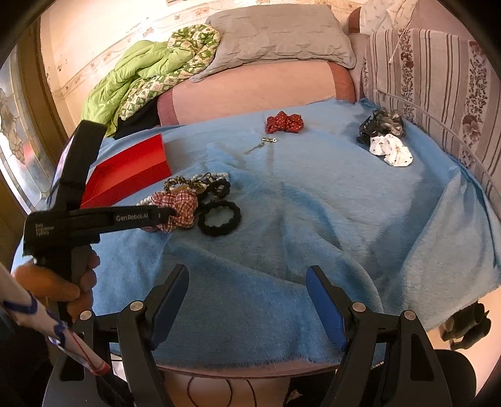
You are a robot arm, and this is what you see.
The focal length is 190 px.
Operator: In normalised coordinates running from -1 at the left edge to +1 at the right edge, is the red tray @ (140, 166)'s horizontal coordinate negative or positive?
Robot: negative
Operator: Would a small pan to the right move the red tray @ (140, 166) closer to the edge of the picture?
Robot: yes
